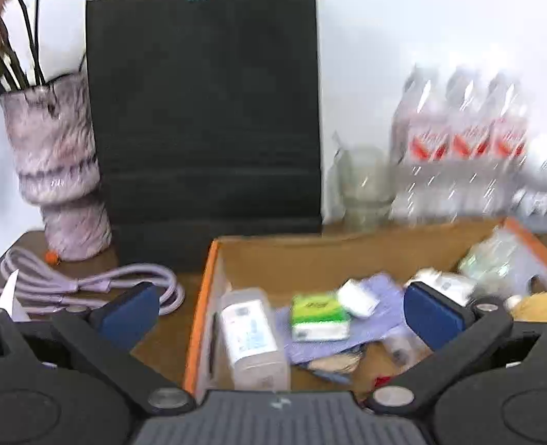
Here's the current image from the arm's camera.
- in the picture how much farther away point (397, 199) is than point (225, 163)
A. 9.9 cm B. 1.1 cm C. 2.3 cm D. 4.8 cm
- A
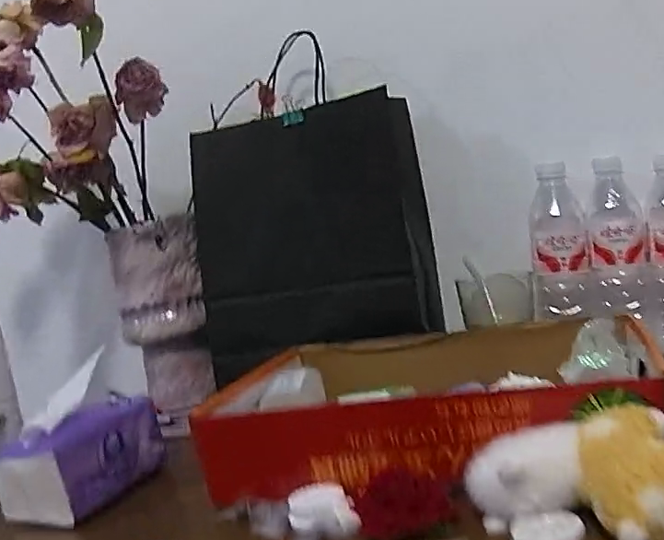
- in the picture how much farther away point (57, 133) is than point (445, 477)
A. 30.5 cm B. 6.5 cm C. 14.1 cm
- A
